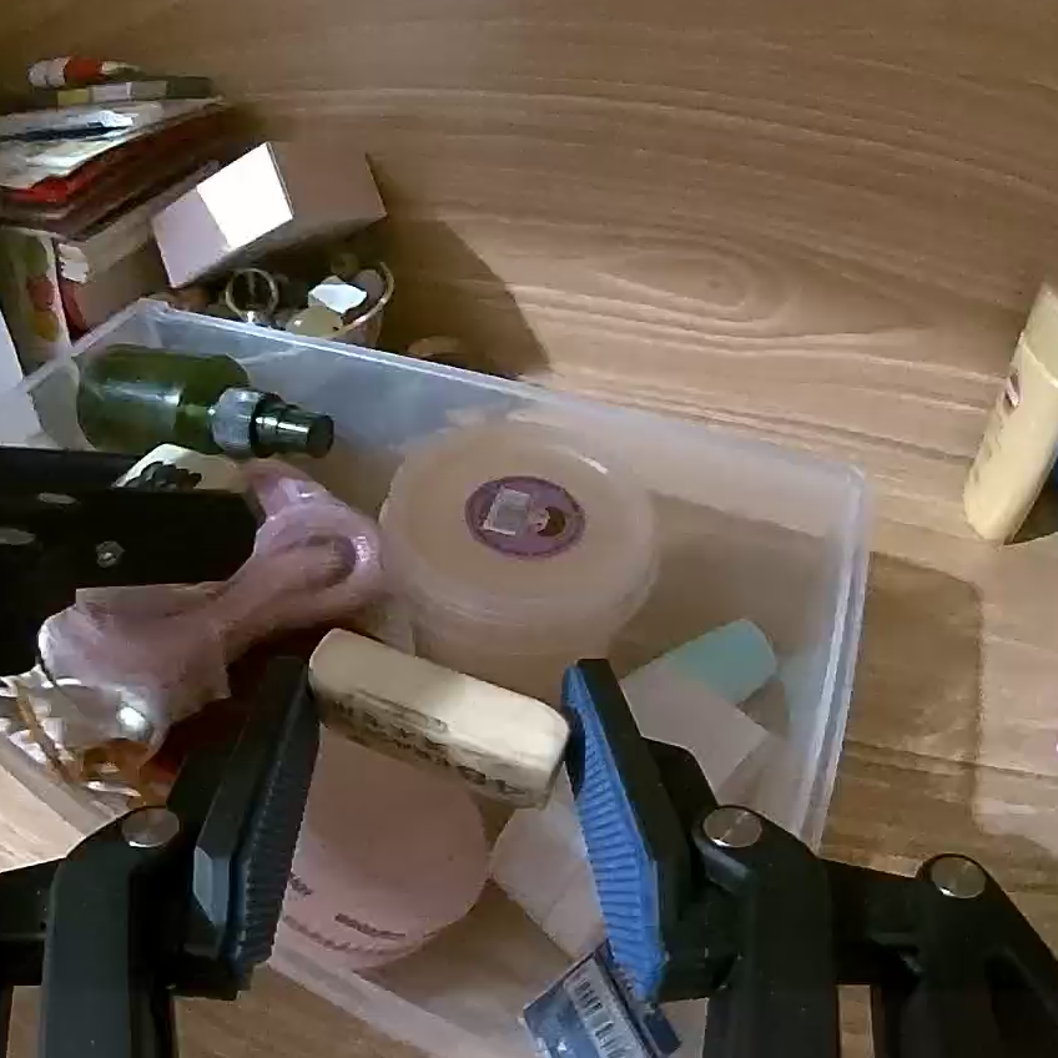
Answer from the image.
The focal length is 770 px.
- the cream eraser-like block @ (439, 718)–the cream lotion bottle @ (1032, 412) distance: 0.242 meters
- the cream eraser-like block long side: 0.039 meters
- nearer the camera, the green spray bottle @ (159, 399) or the cream eraser-like block: the cream eraser-like block
- distance from camera to the cream lotion bottle @ (1032, 412): 0.209 meters
